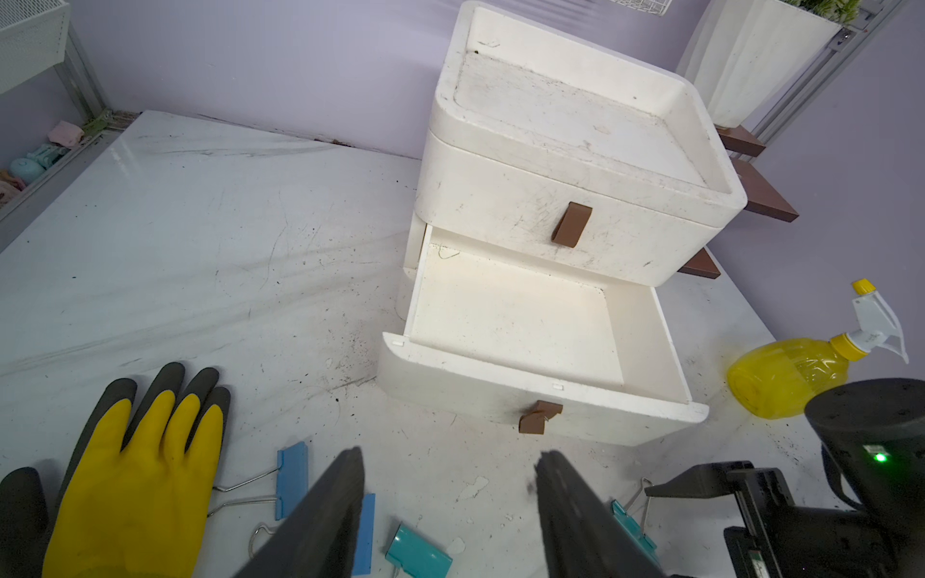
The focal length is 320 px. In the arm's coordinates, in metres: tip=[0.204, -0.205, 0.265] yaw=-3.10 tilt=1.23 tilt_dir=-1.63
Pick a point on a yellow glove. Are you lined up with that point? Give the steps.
Yellow glove: at (134, 479)
Going straight down, the gripper lands at: (374, 557)
Offset right in the picture ≈ -0.189 m
Offset up in the picture ≈ 0.037 m
Picture right, in the arm's axes = (cos(yaw), sin(yaw)) = (cos(-3.10), sin(-3.10)) = (-0.999, -0.042)
Picture up, in the arm's axes = (-sin(yaw), cos(yaw)) = (0.042, -0.999)
Move = offset right · picture right + offset up · picture up = -0.189 · (-0.999, -0.042) + 0.037 · (0.042, -0.999) = (0.190, -0.029) m
Goal = tip + move = (0.204, -0.205) + (0.190, -0.029) = (0.394, -0.234) m
Distance to move = √(0.190² + (-0.029)²) = 0.192 m
Lined up (within 0.02 m)? 0.192 ≥ 0.02, so no
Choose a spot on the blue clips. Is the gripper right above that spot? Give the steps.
Blue clips: at (292, 478)
Going straight down, the gripper lands at: (374, 557)
Offset right in the picture ≈ -0.080 m
Offset up in the picture ≈ 0.048 m
Picture right, in the arm's axes = (cos(yaw), sin(yaw)) = (cos(-3.10), sin(-3.10)) = (-0.999, -0.042)
Picture up, in the arm's axes = (-sin(yaw), cos(yaw)) = (0.042, -0.999)
Move = offset right · picture right + offset up · picture up = -0.080 · (-0.999, -0.042) + 0.048 · (0.042, -0.999) = (0.082, -0.045) m
Goal = tip + move = (0.204, -0.205) + (0.082, -0.045) = (0.286, -0.250) m
Distance to move = √(0.082² + (-0.045)²) = 0.094 m
Lined up (within 0.02 m)? 0.094 ≥ 0.02, so no
